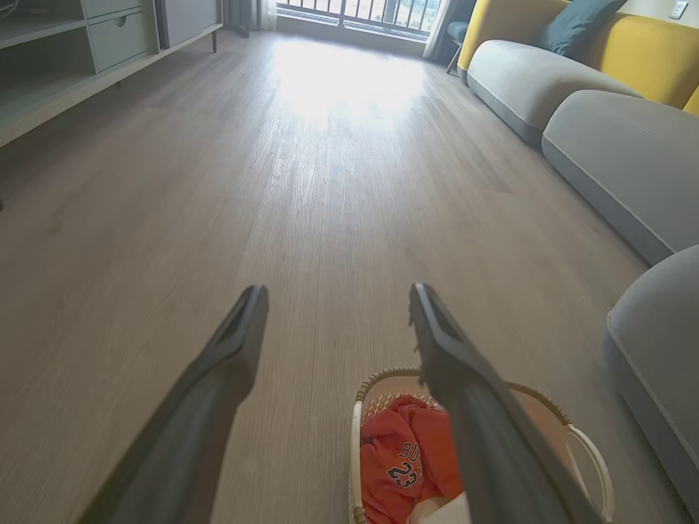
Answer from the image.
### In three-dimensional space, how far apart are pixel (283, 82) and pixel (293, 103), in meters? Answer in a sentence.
Pixel (283, 82) and pixel (293, 103) sit about 0.37 m from each other.

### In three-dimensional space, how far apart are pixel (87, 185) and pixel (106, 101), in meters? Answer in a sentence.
Pixel (87, 185) and pixel (106, 101) sit about 0.67 m from each other.

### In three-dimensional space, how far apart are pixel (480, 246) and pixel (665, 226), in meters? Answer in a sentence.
Pixel (480, 246) and pixel (665, 226) sit about 0.54 m from each other.

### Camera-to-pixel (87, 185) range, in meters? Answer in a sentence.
Seen from the camera, pixel (87, 185) lies at a depth of 0.97 m.

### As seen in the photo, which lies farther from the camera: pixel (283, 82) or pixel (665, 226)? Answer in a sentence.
Of pixel (283, 82) and pixel (665, 226), the one farther from the camera is pixel (283, 82).

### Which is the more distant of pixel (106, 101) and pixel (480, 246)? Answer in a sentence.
From the camera's viewpoint, the farther of pixel (106, 101) and pixel (480, 246) is pixel (106, 101).

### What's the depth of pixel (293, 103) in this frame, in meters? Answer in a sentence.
Pixel (293, 103) appears at a camera distance of 1.72 m.

